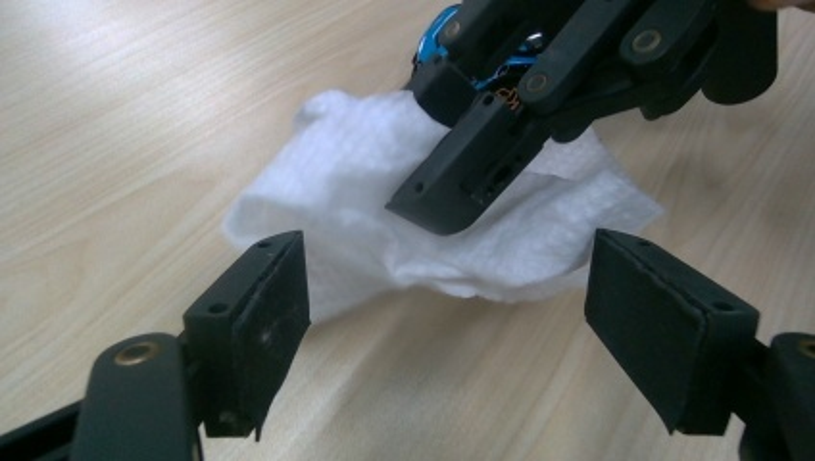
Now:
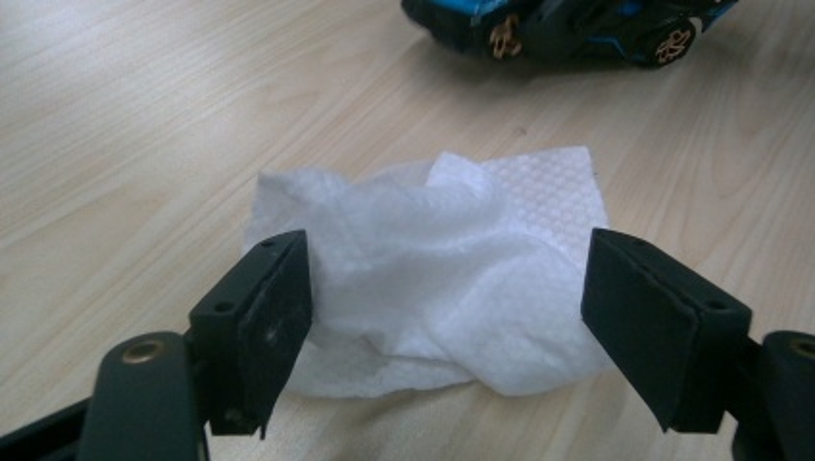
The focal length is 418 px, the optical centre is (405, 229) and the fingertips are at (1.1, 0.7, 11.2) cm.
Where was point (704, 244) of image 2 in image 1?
[688, 231]
